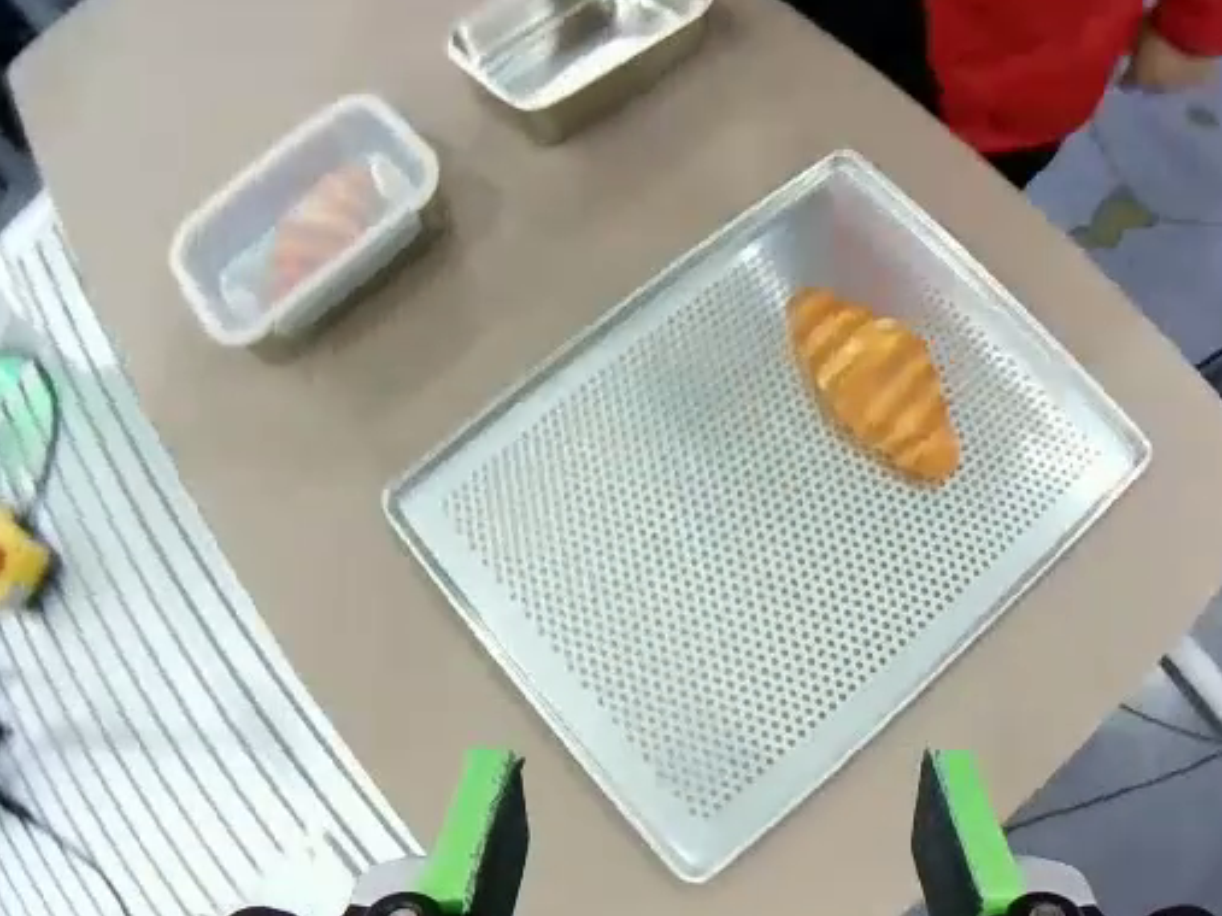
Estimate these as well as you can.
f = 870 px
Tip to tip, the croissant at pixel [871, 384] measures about 15 centimeters.
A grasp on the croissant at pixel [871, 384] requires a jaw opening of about 8 centimeters.
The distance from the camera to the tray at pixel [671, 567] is 52 centimeters.
